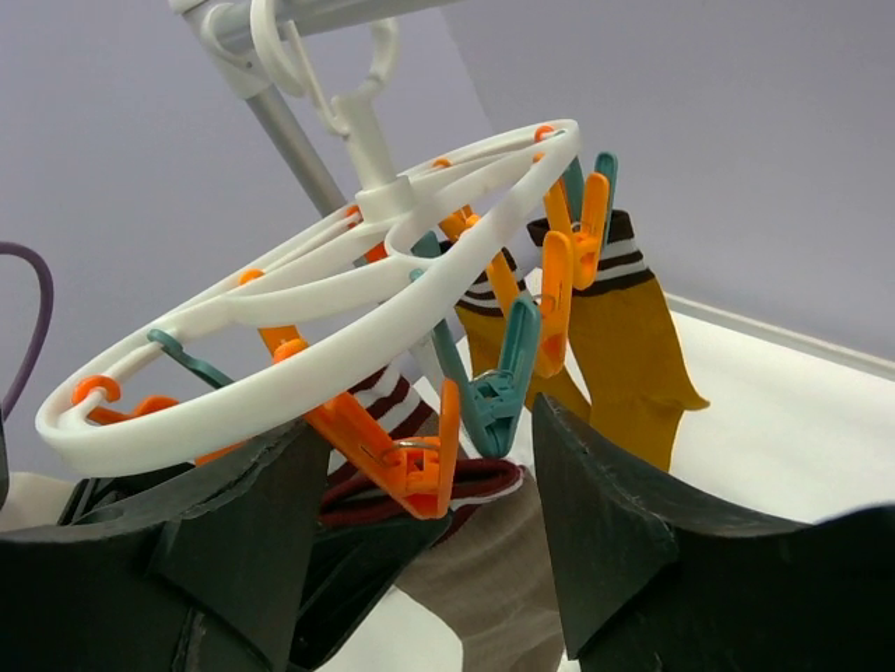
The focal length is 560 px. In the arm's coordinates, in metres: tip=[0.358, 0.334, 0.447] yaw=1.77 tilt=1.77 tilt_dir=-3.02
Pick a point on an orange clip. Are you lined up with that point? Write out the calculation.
Orange clip: pixel (399, 448)
Where the gripper would land if lowered vertically: (431, 411)
Error right in the picture ≈ -0.012 m
Error up in the picture ≈ -0.005 m
Picture right, in the arm's axes = (cos(yaw), sin(yaw)) = (cos(1.77), sin(1.77)) = (-0.198, 0.980)
Picture up, in the arm's axes = (-sin(yaw), cos(yaw)) = (-0.980, -0.198)
Move = error right × picture right + error up × picture up = -0.012 × (-0.198, 0.980) + (-0.005) × (-0.980, -0.198) = (0.007, -0.011) m
Goal = tip + move = (0.358, 0.334) + (0.007, -0.011) = (0.365, 0.323) m
Distance to move = √(0.007² + (-0.011)²) = 0.013 m
Lined up (within 0.02 m)? 0.013 < 0.02, so yes
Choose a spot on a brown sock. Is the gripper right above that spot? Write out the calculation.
Brown sock: pixel (490, 588)
Where the gripper would land if lowered vertically: (431, 411)
Error right in the picture ≈ -0.030 m (as if seen from straight overhead; perspective puts the point's pixel right of the landing spot)
Error up in the picture ≈ 0.019 m (as if seen from straight overhead; perspective puts the point's pixel below the landing spot)
Picture right, in the arm's axes = (cos(yaw), sin(yaw)) = (cos(1.77), sin(1.77)) = (-0.198, 0.980)
Picture up, in the arm's axes = (-sin(yaw), cos(yaw)) = (-0.980, -0.198)
Move = error right × picture right + error up × picture up = -0.030 × (-0.198, 0.980) + 0.019 × (-0.980, -0.198) = (-0.013, -0.033) m
Goal = tip + move = (0.358, 0.334) + (-0.013, -0.033) = (0.345, 0.301) m
Distance to move = √((-0.013)² + (-0.033)²) = 0.035 m
Lined up (within 0.02 m)? 0.035 ≥ 0.02, so no
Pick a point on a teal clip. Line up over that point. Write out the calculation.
Teal clip: pixel (497, 385)
Where the gripper would land if lowered vertically: (431, 411)
Error right in the picture ≈ 0.014 m
Error up in the picture ≈ 0.022 m
Picture right, in the arm's axes = (cos(yaw), sin(yaw)) = (cos(1.77), sin(1.77)) = (-0.198, 0.980)
Picture up, in the arm's axes = (-sin(yaw), cos(yaw)) = (-0.980, -0.198)
Move = error right × picture right + error up × picture up = 0.014 × (-0.198, 0.980) + 0.022 × (-0.980, -0.198) = (-0.024, 0.009) m
Goal = tip + move = (0.358, 0.334) + (-0.024, 0.009) = (0.334, 0.343) m
Distance to move = √((-0.024)² + 0.009²) = 0.026 m
Already lined up (within 0.02 m)? 0.026 ≥ 0.02, so no
